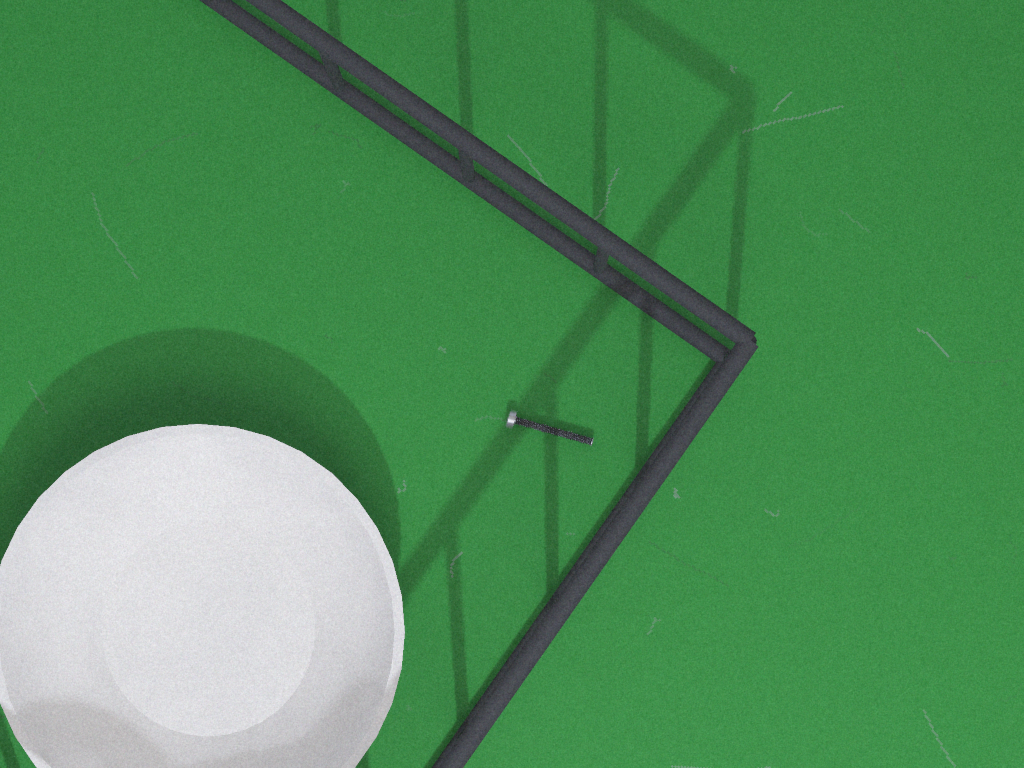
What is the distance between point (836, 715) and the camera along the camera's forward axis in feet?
2.874

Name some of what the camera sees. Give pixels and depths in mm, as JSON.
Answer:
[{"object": "bolt", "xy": [545, 428], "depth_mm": 877}]

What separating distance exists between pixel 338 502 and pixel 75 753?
109 mm

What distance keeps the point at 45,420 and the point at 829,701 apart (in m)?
0.256

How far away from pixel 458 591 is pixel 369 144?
14.1 centimetres

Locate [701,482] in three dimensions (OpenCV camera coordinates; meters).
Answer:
(0.058, 0.030, 0.880)

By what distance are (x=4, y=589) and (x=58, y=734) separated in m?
0.047

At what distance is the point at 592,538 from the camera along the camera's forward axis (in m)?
0.875

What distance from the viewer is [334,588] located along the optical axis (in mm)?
868

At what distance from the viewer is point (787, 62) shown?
88.7 cm

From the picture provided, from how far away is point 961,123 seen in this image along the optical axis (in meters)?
0.886

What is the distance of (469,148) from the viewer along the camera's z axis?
0.798 meters

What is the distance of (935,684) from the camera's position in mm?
876

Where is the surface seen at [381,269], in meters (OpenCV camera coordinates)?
(-0.040, -0.035, 0.884)

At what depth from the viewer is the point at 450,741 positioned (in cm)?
87.1
